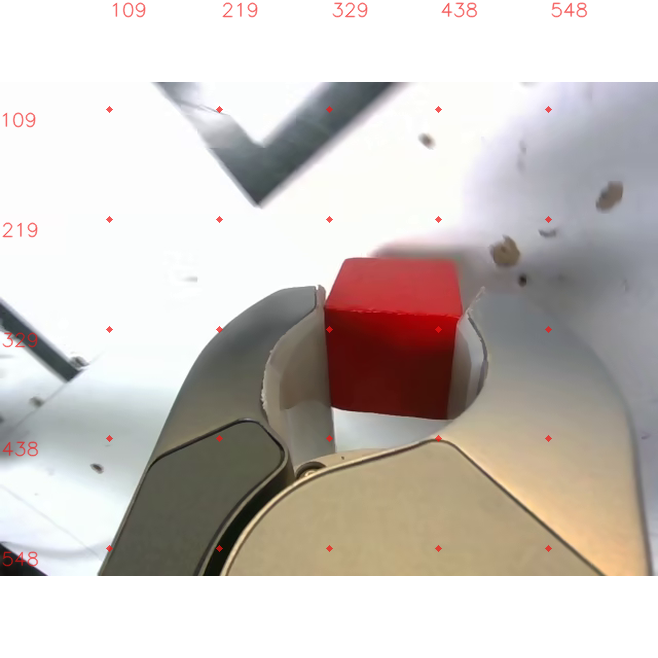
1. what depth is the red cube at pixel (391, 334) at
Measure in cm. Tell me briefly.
Looks like 11.2 centimetres.
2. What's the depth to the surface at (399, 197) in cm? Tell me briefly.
Around 16.2 centimetres.
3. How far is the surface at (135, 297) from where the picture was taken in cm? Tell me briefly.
That's 21.6 centimetres.
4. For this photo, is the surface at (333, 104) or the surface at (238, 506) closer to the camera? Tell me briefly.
The surface at (238, 506) is closest.
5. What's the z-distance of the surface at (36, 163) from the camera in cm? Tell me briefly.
It's about 18.9 centimetres away.
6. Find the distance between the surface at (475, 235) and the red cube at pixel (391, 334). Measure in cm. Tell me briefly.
It's about 7.8 centimetres.
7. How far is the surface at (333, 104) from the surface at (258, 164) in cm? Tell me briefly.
They're about 3.9 centimetres apart.
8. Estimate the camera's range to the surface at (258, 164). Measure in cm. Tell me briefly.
16.7 centimetres.
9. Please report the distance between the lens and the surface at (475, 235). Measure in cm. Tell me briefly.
I'd say 16.3 centimetres.
